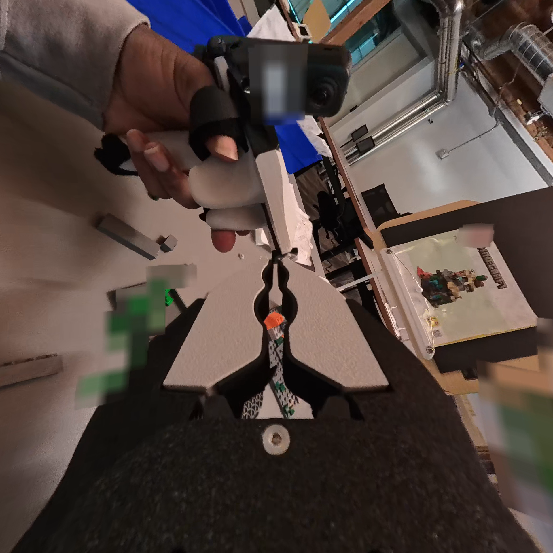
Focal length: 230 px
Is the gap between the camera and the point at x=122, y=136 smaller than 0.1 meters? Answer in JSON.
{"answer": false}
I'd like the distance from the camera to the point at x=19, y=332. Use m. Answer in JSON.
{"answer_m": 0.134}
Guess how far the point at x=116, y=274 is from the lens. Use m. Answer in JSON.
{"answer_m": 0.190}
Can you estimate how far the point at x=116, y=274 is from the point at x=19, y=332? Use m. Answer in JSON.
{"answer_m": 0.068}
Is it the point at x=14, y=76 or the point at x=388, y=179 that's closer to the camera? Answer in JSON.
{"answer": "point at x=14, y=76"}
